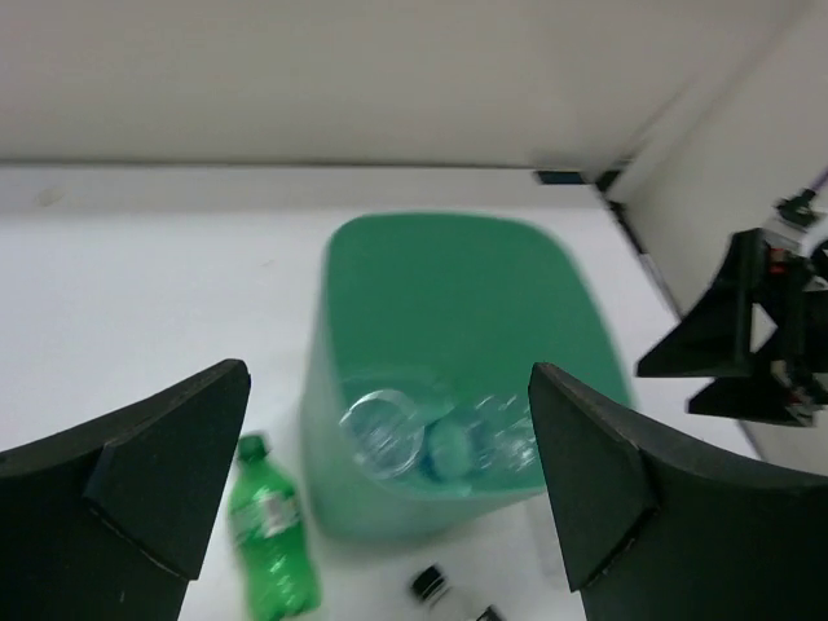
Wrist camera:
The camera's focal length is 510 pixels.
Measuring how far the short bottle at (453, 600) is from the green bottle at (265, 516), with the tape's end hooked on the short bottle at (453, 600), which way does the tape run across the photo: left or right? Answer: left
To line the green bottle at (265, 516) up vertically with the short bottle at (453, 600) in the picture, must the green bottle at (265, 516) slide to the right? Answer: yes
